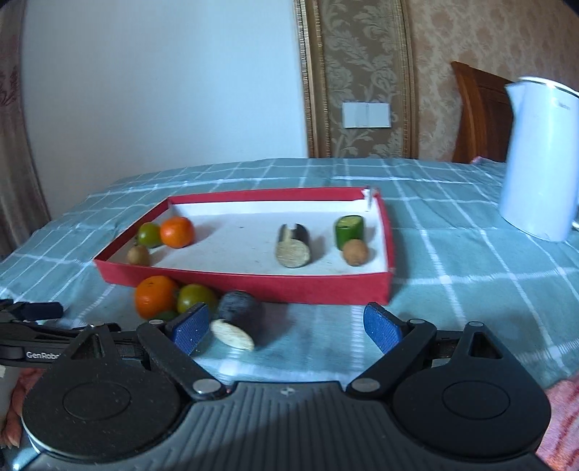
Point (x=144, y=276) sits 24.1cm from the camera.
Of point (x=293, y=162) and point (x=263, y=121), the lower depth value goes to point (x=293, y=162).
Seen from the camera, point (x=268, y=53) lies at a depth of 77.3cm.
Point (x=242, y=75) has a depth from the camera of 80.3cm.
